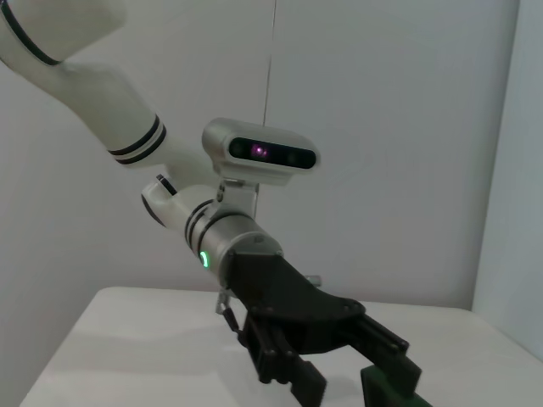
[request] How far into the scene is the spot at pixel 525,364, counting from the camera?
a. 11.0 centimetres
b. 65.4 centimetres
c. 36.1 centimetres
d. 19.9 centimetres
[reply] b
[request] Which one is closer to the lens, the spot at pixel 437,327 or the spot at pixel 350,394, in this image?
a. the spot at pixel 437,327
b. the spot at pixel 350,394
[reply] b
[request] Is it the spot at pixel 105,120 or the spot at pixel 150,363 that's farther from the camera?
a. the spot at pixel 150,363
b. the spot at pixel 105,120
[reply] a
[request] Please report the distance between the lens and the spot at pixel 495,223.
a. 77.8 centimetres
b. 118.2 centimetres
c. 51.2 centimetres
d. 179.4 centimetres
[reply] a
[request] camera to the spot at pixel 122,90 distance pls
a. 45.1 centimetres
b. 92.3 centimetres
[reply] a
